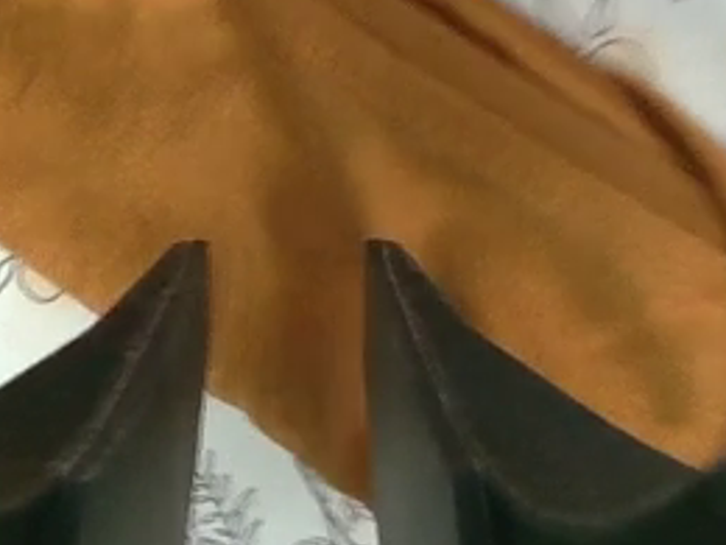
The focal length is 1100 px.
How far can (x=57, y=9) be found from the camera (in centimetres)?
16.8

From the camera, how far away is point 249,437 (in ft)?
0.642

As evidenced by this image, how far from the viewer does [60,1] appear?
16.8cm

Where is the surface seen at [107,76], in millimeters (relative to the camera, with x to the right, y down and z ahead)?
(-41, -31, 170)

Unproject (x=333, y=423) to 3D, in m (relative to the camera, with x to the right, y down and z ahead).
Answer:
(-0.005, 0.024, 0.181)

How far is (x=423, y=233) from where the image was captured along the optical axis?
167 millimetres

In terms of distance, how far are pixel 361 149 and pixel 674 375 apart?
0.055 metres

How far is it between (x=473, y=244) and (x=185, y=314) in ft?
0.201

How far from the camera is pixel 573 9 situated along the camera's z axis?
0.167 meters

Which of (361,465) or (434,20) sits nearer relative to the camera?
(434,20)

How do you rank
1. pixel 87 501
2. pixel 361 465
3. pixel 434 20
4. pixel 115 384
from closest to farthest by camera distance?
1. pixel 87 501
2. pixel 115 384
3. pixel 434 20
4. pixel 361 465

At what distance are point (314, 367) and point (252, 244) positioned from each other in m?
0.022

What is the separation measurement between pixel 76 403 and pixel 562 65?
9.5 centimetres

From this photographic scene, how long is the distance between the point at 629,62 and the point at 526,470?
10.5 cm

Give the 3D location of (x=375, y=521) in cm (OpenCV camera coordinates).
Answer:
(0.1, 2.1, 9.9)

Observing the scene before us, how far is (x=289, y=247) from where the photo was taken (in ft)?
0.569

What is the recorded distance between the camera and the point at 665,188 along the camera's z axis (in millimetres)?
155

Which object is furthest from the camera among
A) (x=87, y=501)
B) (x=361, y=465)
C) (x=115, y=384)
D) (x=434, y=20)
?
(x=361, y=465)

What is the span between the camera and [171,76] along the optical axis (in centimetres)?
16.8

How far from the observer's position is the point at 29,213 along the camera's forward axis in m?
0.176

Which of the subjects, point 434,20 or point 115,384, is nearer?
point 115,384

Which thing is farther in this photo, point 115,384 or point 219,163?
point 219,163
